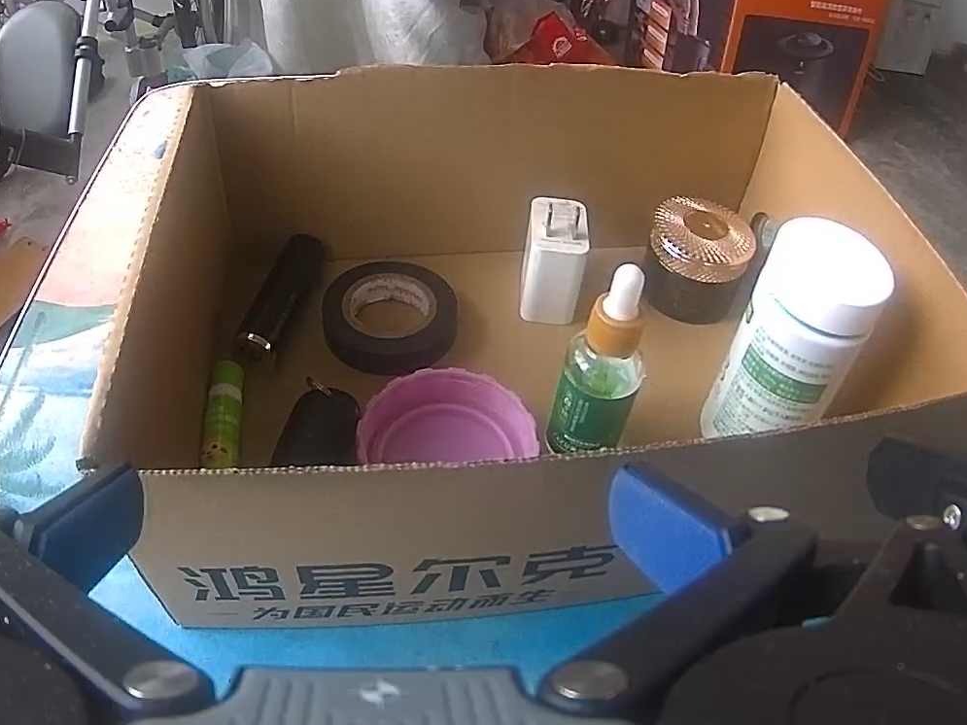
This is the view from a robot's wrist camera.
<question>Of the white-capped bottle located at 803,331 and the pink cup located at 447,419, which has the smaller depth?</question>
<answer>the white-capped bottle</answer>
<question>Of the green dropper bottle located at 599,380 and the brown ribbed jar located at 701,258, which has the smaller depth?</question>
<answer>the green dropper bottle</answer>
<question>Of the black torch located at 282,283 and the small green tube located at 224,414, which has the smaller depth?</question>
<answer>the small green tube</answer>
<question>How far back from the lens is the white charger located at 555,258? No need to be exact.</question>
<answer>34 cm</answer>
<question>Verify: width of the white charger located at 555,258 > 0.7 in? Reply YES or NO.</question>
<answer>YES</answer>
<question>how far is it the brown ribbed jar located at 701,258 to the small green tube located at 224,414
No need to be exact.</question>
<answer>24 cm</answer>
